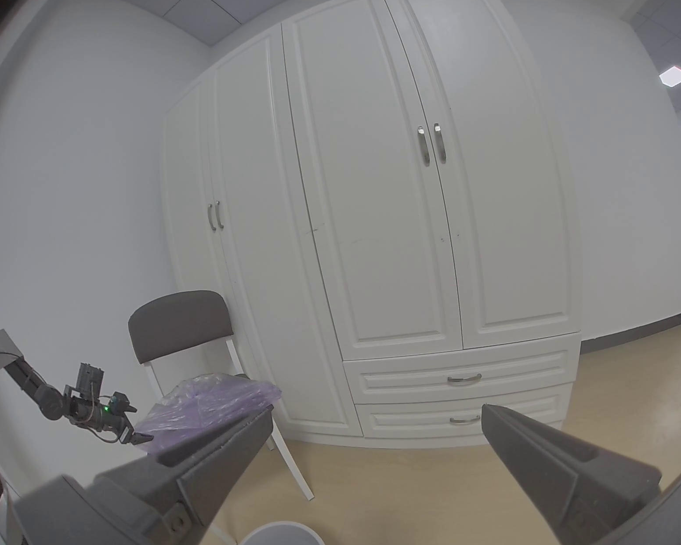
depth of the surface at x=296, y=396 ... 84.8 centimetres
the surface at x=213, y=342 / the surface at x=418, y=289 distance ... 92.8 centimetres
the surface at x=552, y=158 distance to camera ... 43.7 centimetres
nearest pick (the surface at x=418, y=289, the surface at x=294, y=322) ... the surface at x=418, y=289
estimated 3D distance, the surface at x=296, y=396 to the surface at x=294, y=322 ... 33.1 centimetres
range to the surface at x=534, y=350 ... 51.1 centimetres
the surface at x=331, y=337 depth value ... 74.6 centimetres
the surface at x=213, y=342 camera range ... 96.9 centimetres
